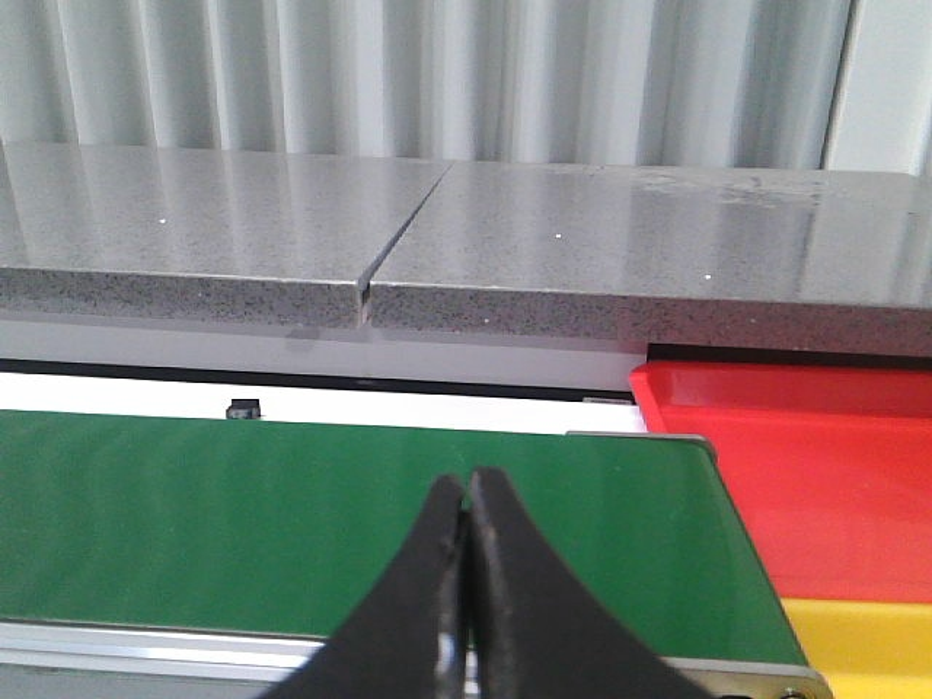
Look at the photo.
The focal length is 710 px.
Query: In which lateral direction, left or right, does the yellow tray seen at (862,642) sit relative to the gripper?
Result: Right.
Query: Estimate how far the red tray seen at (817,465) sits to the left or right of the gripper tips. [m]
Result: 0.235 m to the right.
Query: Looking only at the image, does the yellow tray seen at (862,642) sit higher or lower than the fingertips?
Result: Lower.
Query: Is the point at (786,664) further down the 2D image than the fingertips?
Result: Yes.
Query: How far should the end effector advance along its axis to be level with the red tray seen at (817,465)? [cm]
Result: 33.1 cm.
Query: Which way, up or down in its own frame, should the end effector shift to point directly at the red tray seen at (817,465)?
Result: Down.
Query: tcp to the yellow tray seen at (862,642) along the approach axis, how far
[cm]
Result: 15.9 cm.
